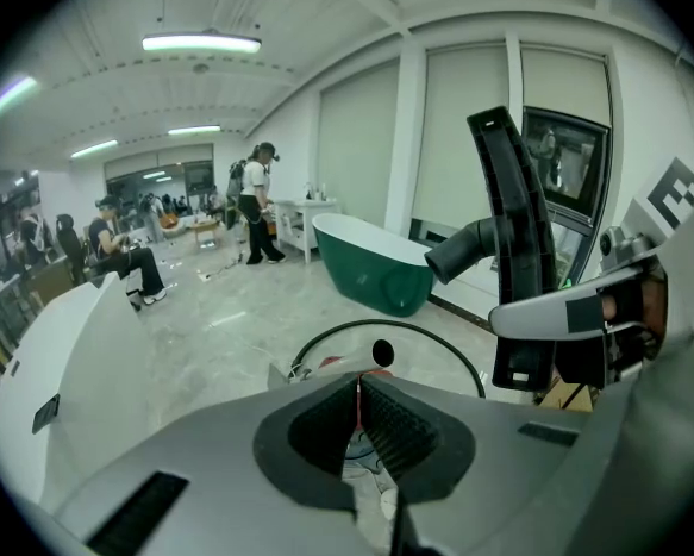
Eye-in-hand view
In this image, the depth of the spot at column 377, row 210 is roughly 6.8ft.
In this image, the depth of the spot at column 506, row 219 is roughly 0.4ft.
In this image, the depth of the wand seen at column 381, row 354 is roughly 0.6ft.
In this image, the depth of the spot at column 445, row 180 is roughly 4.6ft.
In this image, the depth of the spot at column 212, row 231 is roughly 10.7ft.
